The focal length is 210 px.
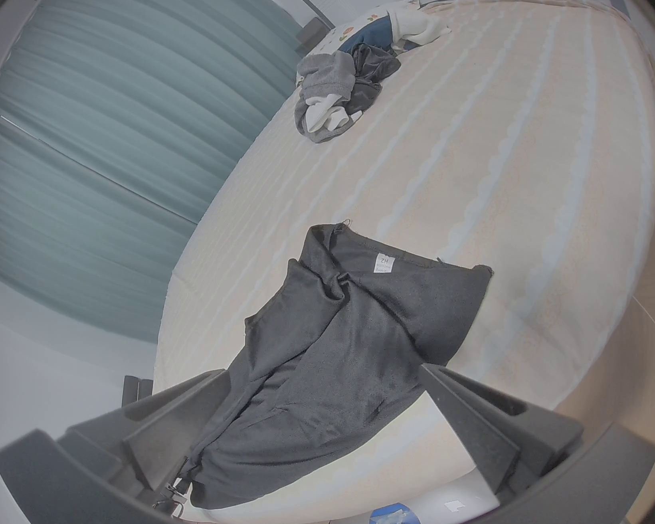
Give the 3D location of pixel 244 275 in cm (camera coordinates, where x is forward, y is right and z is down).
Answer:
(40.6, -16.9, 2.8)

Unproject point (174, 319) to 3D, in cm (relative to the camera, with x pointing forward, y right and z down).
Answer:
(74.0, -65.7, 24.3)

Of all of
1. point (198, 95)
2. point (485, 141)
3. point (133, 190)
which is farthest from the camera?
point (133, 190)

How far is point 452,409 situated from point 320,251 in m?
0.209

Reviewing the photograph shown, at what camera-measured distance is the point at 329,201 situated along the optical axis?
1.032 feet

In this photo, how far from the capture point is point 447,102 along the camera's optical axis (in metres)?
0.230

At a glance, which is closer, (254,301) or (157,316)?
(254,301)

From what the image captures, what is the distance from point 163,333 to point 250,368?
0.972 m

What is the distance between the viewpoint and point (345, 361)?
17.5 cm

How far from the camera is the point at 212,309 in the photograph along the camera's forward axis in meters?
0.467

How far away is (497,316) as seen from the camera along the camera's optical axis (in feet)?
0.407

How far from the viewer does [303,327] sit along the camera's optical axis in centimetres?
22.3

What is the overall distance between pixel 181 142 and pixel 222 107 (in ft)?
1.234

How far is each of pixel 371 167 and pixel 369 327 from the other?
8.71 inches

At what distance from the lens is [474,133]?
187mm

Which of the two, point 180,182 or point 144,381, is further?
point 144,381

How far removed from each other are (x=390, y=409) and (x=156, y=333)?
270.3 centimetres

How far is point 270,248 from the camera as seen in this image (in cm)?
37.8

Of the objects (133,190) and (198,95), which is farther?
(133,190)

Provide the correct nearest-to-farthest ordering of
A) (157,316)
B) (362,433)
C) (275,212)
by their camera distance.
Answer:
(362,433), (275,212), (157,316)

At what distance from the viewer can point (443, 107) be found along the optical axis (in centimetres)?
23.2

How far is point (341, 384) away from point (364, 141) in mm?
350

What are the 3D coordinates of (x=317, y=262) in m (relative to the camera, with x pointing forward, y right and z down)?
(0.252, -0.012, 0.000)
